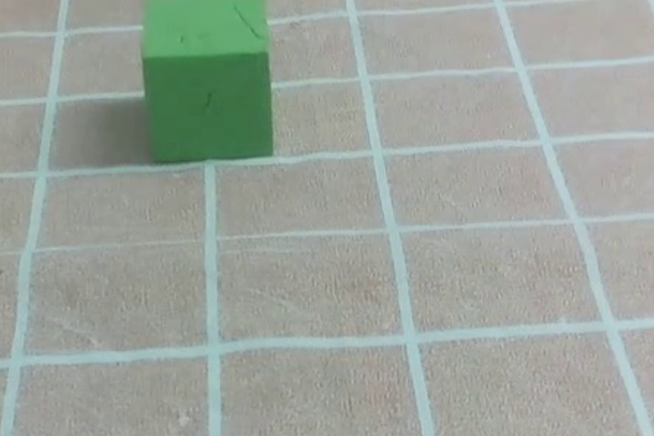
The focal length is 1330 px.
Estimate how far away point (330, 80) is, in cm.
41.4
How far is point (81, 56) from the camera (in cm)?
43.0
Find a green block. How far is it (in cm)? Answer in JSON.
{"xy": [206, 80], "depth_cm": 36.8}
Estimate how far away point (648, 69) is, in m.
0.409
